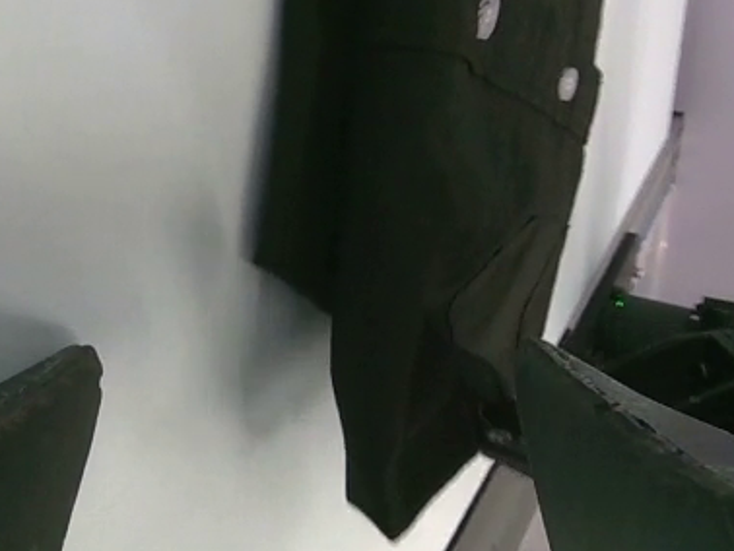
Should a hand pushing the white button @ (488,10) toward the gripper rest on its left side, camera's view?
No.
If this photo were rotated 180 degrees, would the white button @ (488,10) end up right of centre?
No.
